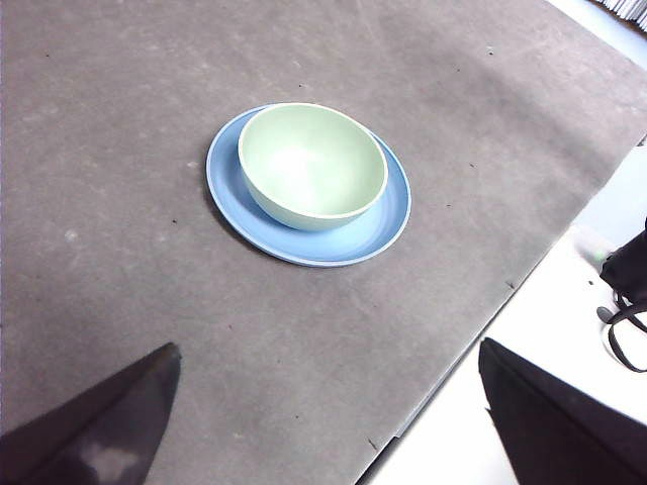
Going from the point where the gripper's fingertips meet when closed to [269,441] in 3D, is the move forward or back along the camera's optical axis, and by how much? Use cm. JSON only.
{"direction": "forward", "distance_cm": 20.5}

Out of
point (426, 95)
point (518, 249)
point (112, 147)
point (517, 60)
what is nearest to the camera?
point (112, 147)

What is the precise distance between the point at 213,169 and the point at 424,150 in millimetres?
255

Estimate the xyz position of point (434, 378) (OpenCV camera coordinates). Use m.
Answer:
(0.087, 0.114, 0.387)

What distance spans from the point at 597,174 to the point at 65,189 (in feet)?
2.028

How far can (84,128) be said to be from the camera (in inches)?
17.06

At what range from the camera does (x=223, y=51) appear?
21.56 inches

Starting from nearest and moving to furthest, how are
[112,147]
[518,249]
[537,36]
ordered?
[112,147] → [518,249] → [537,36]

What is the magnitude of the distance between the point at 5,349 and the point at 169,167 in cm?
20.0

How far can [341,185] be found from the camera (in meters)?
0.467

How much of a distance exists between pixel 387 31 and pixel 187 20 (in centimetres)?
27.9

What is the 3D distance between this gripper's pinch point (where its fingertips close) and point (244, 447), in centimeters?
23.6

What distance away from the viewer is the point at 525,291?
467mm

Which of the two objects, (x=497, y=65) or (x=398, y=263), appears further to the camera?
(x=497, y=65)

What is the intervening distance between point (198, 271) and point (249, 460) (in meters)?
0.152

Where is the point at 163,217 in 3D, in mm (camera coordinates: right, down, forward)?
(-147, -22, 403)

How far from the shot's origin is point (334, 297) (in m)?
0.404

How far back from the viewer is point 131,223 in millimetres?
392

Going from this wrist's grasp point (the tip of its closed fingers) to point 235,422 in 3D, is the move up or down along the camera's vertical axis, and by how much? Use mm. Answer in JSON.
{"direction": "down", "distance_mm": 99}

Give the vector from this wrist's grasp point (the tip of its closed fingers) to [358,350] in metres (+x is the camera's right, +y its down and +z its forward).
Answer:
(0.022, 0.060, 0.260)

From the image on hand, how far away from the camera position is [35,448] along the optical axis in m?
0.075

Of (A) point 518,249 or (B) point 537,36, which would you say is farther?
(B) point 537,36

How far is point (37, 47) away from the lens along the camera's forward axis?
0.474 m

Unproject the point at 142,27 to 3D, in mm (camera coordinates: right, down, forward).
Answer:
(-218, -249, 533)

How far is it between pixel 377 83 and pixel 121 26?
1.010 ft

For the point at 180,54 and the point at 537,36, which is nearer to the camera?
the point at 180,54

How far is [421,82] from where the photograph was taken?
2.030 feet
